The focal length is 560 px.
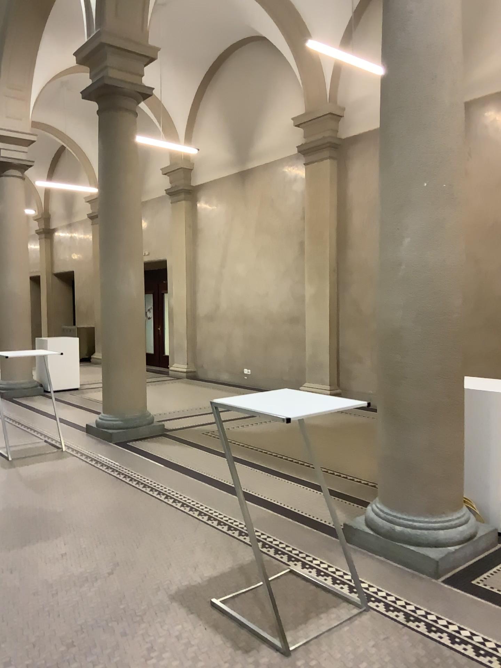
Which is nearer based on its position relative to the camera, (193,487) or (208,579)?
(208,579)

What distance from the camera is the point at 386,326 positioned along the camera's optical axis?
11.7 feet

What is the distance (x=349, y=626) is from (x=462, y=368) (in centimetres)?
166

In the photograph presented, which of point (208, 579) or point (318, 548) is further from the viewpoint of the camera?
point (318, 548)

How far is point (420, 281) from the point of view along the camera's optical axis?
133 inches

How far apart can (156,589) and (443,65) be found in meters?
3.48

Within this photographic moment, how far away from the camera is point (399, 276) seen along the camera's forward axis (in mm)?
3453

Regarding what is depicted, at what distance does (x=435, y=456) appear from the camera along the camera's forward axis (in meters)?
3.44

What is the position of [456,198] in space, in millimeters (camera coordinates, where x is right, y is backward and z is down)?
(1278, -3430, -792)

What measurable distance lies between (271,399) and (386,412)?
102 cm

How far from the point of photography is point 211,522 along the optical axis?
4.08 meters

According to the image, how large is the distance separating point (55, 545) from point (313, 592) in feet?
5.80

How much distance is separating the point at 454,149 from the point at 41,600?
350 cm

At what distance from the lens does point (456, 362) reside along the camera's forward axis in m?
3.48

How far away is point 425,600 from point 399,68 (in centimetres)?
311

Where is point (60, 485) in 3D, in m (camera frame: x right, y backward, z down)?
(-1.64, -4.82, 1.38)

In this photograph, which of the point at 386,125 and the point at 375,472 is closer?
the point at 386,125

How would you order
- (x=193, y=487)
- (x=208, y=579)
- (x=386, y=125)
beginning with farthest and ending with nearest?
(x=193, y=487) → (x=386, y=125) → (x=208, y=579)

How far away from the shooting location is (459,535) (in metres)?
3.40

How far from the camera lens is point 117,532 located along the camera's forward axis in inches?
153

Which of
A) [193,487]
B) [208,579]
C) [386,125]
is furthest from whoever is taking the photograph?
[193,487]

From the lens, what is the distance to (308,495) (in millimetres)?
4590

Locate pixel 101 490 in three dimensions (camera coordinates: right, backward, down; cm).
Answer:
(-125, -472, 139)
